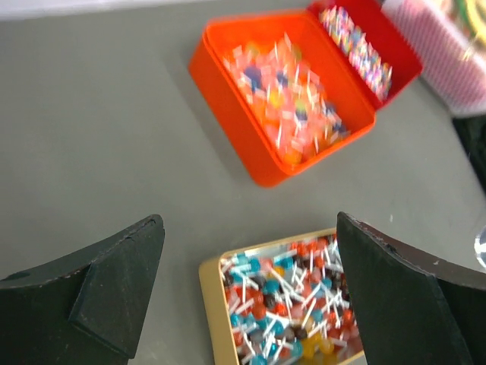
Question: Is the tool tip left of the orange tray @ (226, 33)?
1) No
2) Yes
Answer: 1

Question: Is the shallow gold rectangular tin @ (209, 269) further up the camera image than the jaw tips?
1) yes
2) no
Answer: 2

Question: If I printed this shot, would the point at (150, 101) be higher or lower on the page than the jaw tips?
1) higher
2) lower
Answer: 1

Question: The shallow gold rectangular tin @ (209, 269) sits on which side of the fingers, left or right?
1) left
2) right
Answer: 1

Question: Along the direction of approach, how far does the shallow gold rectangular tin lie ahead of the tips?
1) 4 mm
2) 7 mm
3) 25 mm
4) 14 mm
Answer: 3

